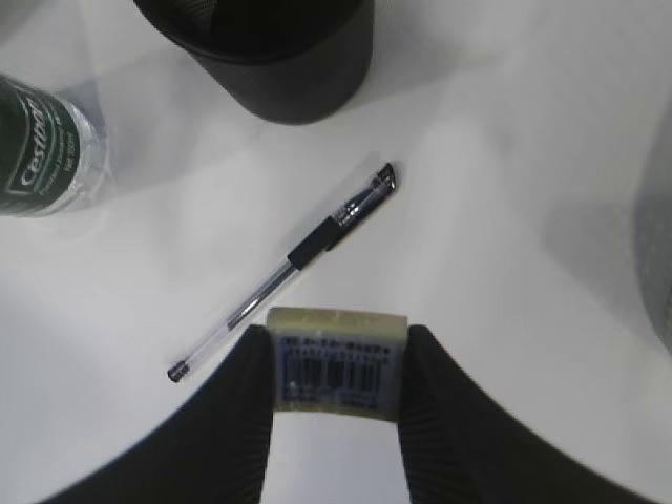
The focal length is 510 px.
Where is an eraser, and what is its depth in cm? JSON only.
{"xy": [336, 358], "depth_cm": 11.1}
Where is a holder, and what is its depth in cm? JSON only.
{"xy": [274, 58], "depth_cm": 15.9}
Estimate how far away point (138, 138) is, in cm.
26.5
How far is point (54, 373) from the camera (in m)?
0.27
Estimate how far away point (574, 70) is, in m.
0.25
